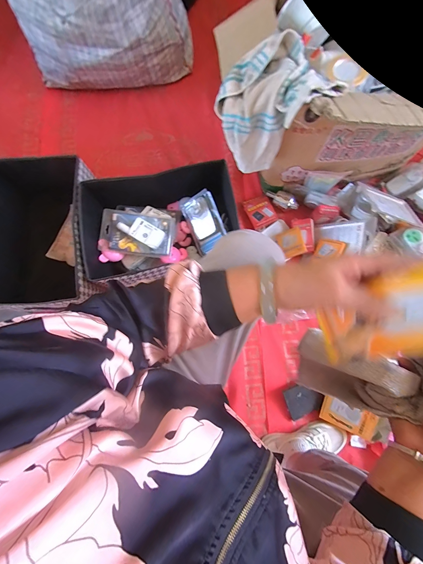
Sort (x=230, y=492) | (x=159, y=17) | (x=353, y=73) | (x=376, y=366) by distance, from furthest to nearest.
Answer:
(x=159, y=17), (x=353, y=73), (x=376, y=366), (x=230, y=492)

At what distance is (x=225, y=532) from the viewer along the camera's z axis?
194mm

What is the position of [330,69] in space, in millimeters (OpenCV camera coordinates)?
(287, -511, 621)

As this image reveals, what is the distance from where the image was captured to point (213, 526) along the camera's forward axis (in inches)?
7.50

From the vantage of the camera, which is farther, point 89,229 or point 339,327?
point 89,229

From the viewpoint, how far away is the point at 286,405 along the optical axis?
0.732 meters

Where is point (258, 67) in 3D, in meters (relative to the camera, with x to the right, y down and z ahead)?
(0.099, -0.452, 0.543)

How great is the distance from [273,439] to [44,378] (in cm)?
72.7

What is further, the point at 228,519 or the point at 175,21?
the point at 175,21

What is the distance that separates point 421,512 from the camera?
0.831ft

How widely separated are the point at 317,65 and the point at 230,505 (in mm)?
882

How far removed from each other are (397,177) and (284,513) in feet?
3.290

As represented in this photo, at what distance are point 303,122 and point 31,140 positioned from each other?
97.3 centimetres

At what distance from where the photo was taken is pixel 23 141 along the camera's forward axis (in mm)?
939

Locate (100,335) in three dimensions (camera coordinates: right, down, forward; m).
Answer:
(-0.101, 0.049, 0.227)

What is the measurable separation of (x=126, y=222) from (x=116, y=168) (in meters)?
0.309

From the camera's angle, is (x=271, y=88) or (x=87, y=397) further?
(x=271, y=88)

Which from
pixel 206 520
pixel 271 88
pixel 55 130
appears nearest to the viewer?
pixel 206 520

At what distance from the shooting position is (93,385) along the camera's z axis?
0.547 feet

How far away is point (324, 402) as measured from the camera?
28.28 inches

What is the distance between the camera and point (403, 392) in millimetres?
319

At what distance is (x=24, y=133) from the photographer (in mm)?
965

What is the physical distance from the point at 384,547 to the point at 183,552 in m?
0.223
